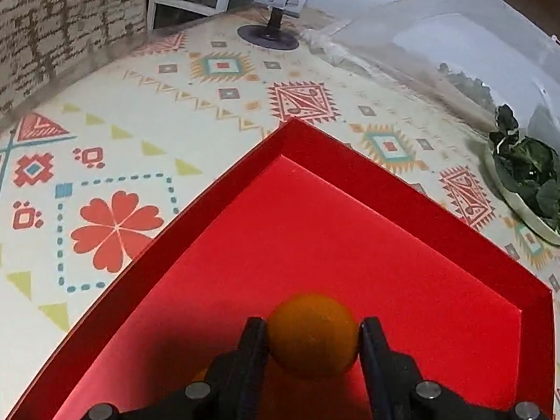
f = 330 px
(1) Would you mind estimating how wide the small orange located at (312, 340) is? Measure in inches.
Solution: approximately 1.3 in
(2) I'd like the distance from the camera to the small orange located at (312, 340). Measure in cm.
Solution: approximately 11.0 cm
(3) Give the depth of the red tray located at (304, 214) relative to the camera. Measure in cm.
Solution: approximately 20.5 cm
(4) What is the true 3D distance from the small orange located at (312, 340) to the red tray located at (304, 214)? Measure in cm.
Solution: approximately 10.8 cm
